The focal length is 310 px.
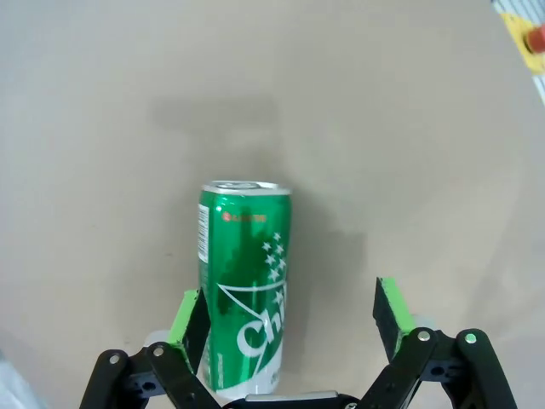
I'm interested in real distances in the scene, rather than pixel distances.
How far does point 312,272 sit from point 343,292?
0.093 ft

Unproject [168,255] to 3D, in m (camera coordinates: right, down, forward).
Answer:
(-0.071, 0.031, 0.199)

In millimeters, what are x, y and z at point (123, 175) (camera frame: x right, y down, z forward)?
(-100, -22, 190)

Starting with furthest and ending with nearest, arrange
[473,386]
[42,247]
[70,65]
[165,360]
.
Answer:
1. [42,247]
2. [70,65]
3. [165,360]
4. [473,386]

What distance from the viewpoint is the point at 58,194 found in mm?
189

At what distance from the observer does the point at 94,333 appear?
0.21m

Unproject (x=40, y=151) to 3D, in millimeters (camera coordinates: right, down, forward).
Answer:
(-175, -44, 183)

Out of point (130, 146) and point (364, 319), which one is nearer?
point (130, 146)

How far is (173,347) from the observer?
10.6 cm

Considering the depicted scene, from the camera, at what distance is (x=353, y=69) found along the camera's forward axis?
0.18 meters

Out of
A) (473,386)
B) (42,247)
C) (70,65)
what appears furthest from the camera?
(42,247)

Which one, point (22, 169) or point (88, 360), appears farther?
point (88, 360)

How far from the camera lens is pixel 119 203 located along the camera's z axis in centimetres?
19.2

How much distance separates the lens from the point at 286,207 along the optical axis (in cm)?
15.9

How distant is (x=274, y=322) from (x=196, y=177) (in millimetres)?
100

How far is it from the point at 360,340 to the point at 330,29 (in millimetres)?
224

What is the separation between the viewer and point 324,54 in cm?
18.2

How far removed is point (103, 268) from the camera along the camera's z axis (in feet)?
0.65

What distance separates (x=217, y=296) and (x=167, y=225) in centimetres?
6.8

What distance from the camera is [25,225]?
191 millimetres

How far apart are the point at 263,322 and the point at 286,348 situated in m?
0.07

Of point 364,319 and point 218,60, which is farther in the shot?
point 364,319

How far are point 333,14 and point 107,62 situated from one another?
0.518 feet
